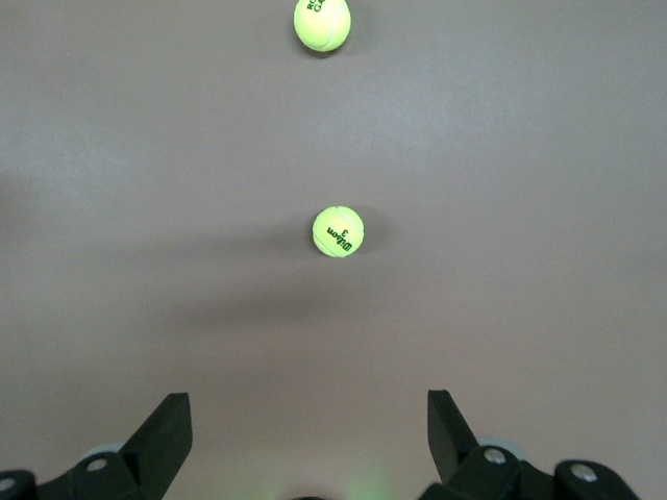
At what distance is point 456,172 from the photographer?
552 mm

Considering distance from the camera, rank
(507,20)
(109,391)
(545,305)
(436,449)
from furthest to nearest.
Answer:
(109,391) > (545,305) > (507,20) > (436,449)

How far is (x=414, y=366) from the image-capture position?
0.614 meters

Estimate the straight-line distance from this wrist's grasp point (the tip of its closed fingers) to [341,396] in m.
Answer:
0.494

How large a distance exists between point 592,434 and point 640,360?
13.9 centimetres

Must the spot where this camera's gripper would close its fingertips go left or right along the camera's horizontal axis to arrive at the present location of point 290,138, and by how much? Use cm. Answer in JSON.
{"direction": "left", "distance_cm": 5.1}

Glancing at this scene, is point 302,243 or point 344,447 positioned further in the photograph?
point 344,447

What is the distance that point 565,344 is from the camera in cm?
60.0

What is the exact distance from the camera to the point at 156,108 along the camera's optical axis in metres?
0.547

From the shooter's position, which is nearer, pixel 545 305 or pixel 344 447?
pixel 545 305

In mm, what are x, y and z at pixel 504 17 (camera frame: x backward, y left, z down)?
(-510, -216, -300)

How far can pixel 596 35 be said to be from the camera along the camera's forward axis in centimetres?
51.1

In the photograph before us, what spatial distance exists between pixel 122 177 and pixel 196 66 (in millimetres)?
187

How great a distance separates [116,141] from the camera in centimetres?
55.7

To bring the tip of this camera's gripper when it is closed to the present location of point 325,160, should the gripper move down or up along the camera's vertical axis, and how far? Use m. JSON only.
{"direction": "up", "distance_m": 0.185}

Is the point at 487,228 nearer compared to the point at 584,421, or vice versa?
the point at 487,228

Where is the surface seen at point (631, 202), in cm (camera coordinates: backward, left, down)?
(-55.3, -40.9, -6.8)

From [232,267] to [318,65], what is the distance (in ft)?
0.996

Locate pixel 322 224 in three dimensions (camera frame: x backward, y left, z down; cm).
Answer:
(-52.2, 1.7, -3.5)

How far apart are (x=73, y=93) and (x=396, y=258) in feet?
1.644

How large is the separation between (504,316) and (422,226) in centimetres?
18.4

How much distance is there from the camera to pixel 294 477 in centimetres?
66.3

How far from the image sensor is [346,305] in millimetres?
598

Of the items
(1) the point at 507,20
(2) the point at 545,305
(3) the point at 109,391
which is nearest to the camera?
(1) the point at 507,20

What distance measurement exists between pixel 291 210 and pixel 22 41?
0.420 m

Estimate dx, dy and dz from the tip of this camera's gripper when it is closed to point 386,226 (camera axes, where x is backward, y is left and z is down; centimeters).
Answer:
(-40.7, -8.2, -9.5)

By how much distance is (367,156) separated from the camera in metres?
0.552
